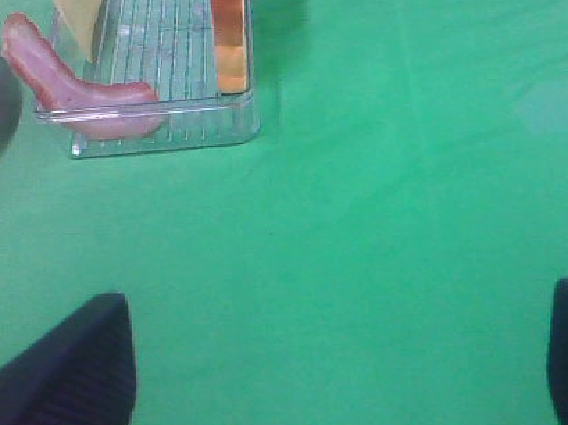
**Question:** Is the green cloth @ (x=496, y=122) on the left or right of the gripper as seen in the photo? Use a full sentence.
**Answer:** Relative to the end effector, the green cloth @ (x=496, y=122) falls on the right.

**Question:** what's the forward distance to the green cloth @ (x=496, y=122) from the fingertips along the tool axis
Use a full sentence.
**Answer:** The axial distance from the jaws to the green cloth @ (x=496, y=122) is 13.5 inches.

